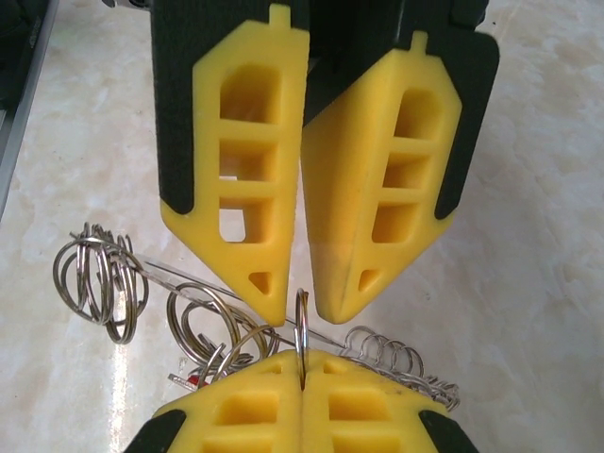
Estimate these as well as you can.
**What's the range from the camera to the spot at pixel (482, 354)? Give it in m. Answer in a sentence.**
From the viewpoint of this photo, the spot at pixel (482, 354) is 0.219m away.

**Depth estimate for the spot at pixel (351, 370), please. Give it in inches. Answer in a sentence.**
Relative to the camera, the spot at pixel (351, 370) sits at a depth of 3.1in.

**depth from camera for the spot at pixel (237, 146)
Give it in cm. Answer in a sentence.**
The spot at pixel (237, 146) is at a depth of 7.2cm.

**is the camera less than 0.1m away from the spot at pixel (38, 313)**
No

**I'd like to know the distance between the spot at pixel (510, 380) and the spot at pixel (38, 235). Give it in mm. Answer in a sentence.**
Going straight from the spot at pixel (510, 380) to the spot at pixel (38, 235) covers 312mm.

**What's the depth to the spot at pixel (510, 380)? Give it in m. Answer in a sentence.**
The depth of the spot at pixel (510, 380) is 0.212m.

